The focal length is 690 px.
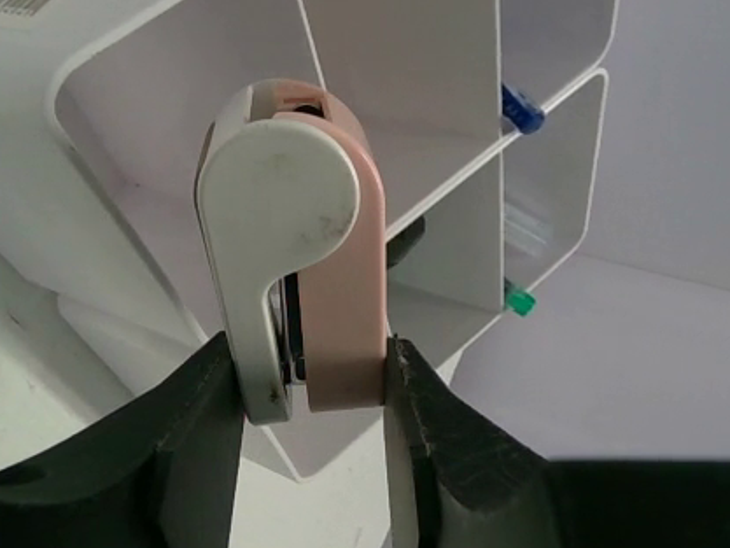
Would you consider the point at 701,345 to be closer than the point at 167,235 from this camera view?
No

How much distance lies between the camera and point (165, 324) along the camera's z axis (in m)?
0.172

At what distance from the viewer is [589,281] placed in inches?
34.39

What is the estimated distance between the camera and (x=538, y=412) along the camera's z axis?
0.784 metres

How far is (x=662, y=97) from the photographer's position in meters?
0.659

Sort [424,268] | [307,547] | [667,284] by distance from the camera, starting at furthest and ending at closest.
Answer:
[667,284]
[307,547]
[424,268]

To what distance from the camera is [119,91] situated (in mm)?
183

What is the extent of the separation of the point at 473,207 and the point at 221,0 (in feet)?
0.411

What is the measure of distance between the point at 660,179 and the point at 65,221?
0.711 m

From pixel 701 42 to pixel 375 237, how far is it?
0.594 metres

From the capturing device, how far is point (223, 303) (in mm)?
118

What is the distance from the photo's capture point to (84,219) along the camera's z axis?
0.453ft

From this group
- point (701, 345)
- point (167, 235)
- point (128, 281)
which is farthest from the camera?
point (701, 345)

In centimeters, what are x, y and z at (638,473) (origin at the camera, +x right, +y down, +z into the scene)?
(1.3, 1.0, 3.4)

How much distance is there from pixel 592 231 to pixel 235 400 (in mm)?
785

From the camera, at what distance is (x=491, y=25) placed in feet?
0.584

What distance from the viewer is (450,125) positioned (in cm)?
21.0

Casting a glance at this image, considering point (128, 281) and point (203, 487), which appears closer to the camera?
point (203, 487)

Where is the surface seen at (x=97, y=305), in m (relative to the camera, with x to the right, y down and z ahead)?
(-0.074, 0.009, 0.186)

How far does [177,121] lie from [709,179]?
670 mm

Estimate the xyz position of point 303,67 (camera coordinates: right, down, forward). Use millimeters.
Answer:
(-13, -44, 145)

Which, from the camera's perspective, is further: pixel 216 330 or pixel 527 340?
pixel 527 340

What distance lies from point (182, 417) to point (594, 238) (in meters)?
0.826
